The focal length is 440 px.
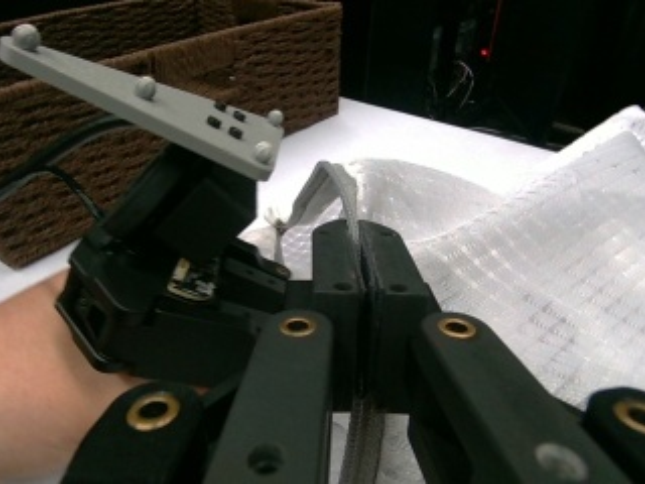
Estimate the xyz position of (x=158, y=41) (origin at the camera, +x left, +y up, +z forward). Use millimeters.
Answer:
(222, 271, 583)

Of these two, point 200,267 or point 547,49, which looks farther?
point 547,49

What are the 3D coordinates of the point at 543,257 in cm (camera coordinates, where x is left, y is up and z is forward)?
(-13.2, -0.9, 26.5)

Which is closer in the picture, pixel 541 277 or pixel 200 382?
pixel 200 382

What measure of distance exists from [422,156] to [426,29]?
1321mm

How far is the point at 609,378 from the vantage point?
0.728 feet

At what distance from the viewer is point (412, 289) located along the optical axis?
8.1cm

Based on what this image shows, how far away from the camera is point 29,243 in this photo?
0.322 m

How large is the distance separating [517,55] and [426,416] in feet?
5.938

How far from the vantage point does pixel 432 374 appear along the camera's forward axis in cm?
6.6

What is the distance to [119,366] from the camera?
0.135m

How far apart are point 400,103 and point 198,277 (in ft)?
5.370

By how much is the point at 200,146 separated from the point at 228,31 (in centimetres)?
30.1

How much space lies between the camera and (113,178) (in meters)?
0.349

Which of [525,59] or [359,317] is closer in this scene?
[359,317]

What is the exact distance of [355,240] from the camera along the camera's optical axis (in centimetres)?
11.0

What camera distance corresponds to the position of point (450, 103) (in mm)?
1815

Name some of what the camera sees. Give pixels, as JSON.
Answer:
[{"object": "grey strip", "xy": [331, 198]}]
